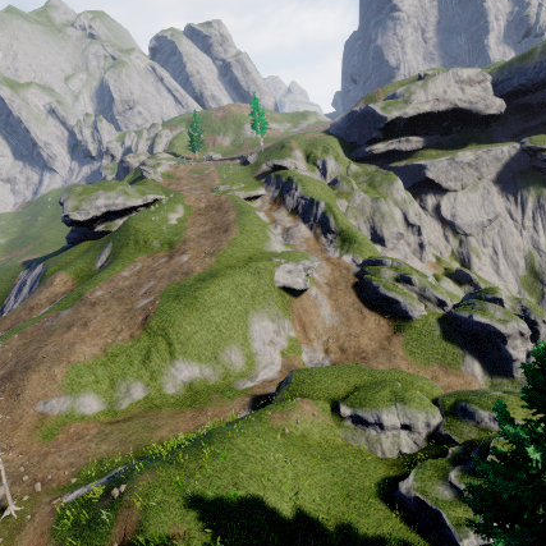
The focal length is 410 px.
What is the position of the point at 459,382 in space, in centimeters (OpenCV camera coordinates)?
(1459, 845, 3330)

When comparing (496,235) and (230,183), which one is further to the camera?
(496,235)

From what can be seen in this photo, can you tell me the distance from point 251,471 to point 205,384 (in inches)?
499

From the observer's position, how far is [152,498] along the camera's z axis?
17.2m

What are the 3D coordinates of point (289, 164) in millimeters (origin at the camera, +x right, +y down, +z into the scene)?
(2534, -17013, 62200)

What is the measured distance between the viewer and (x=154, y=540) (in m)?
15.9

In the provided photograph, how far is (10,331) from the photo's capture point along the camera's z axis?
3605cm

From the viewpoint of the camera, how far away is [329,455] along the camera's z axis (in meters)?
21.4

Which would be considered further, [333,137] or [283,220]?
[333,137]

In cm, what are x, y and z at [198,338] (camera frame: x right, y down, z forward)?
(-571, 486, 3178)

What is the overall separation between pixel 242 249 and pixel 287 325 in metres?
9.83

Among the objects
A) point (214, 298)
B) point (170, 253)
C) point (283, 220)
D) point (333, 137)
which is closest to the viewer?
point (214, 298)

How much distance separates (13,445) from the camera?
24.6m

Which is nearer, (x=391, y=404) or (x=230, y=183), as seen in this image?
(x=391, y=404)

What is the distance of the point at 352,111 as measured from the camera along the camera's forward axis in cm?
6980

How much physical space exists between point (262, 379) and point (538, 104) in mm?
65585

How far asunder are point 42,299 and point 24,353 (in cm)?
1419

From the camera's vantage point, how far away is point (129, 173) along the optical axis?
243 ft

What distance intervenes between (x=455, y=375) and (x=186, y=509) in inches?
971

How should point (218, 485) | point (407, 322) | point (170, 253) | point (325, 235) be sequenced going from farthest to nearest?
point (325, 235)
point (170, 253)
point (407, 322)
point (218, 485)

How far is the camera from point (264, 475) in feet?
59.9

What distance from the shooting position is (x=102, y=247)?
48.8 m

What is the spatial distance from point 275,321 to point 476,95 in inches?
2092
